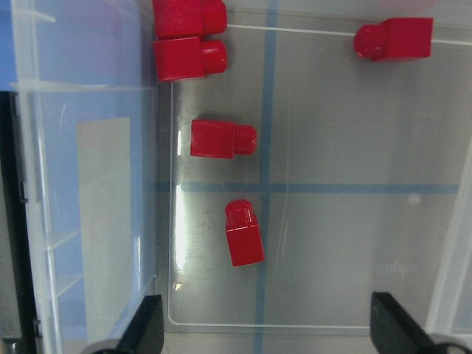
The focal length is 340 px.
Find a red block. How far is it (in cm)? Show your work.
Position in the image: (243, 235)
Edge pixels: (236, 200), (249, 263)
Apparent size = sqrt((249 - 236)^2 + (263 - 200)^2) = 64 px
Physical size ≈ 6.0 cm
Depth = focal length * physical size / apparent size = 340 * 6.0 / 64 = 31.9 cm
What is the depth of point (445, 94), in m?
0.33
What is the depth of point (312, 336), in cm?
38.2
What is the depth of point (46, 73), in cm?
15.3
